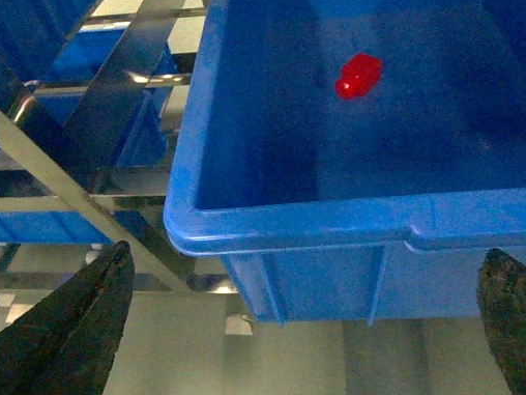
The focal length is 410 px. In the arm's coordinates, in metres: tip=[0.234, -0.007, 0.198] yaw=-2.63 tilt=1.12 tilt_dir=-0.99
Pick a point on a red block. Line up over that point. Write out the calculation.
Red block: pixel (356, 75)
Spot straight below the gripper: (322, 380)
Error right in the picture ≈ 0.058 m
Error up in the picture ≈ 0.325 m
Picture right, in the arm's axes = (cos(yaw), sin(yaw)) = (cos(-2.63), sin(-2.63)) = (-0.872, -0.490)
Picture up, in the arm's axes = (-sin(yaw), cos(yaw)) = (0.490, -0.872)
Move = error right × picture right + error up × picture up = 0.058 × (-0.872, -0.490) + 0.325 × (0.490, -0.872) = (0.109, -0.312) m
Target = tip + move = (0.234, -0.007) + (0.109, -0.312) = (0.343, -0.319) m
Length of the move = √(0.109² + (-0.312)²) = 0.330 m
Lined up to begin with (within 0.02 m)? 0.330 ≥ 0.02, so no
